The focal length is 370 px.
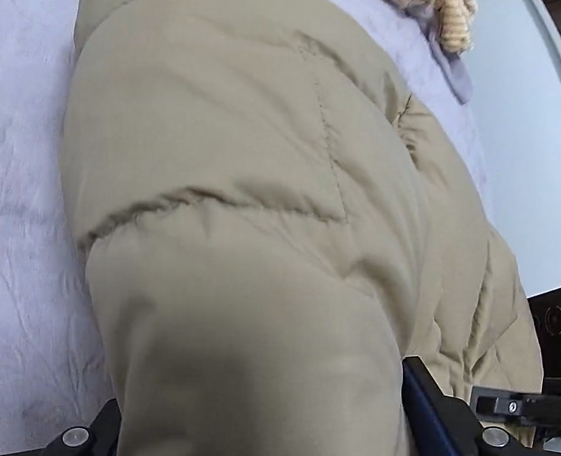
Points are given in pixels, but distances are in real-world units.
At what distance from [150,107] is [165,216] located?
0.109ft

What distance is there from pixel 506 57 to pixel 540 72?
14.4cm

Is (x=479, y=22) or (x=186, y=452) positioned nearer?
(x=186, y=452)

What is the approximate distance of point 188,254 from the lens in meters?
0.07

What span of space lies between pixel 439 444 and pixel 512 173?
4.117 ft

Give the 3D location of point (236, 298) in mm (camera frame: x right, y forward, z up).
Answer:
(-9, 71, -14)

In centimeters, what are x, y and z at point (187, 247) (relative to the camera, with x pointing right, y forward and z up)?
(-1.9, 7.6, -0.4)

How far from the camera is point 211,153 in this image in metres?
0.09

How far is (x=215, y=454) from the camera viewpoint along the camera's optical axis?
0.06 meters

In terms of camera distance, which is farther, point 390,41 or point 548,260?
point 548,260

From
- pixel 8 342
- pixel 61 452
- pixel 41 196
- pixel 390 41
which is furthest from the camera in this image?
pixel 390 41

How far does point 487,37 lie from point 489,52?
0.07 metres

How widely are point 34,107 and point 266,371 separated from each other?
0.20 m

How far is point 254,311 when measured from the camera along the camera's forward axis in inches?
2.78

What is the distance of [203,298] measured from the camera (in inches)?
2.81

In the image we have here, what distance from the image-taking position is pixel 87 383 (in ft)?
0.55

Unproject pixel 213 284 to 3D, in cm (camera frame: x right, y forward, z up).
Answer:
(-1.3, 7.2, -1.1)

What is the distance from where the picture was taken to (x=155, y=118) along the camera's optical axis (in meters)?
0.09

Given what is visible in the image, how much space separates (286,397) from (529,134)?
4.346 feet

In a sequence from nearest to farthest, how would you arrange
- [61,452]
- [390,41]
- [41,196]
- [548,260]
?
[61,452], [41,196], [390,41], [548,260]

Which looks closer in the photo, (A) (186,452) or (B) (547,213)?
(A) (186,452)

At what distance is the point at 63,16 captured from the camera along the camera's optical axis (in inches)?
7.24

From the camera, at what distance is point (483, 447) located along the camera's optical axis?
6.5 cm
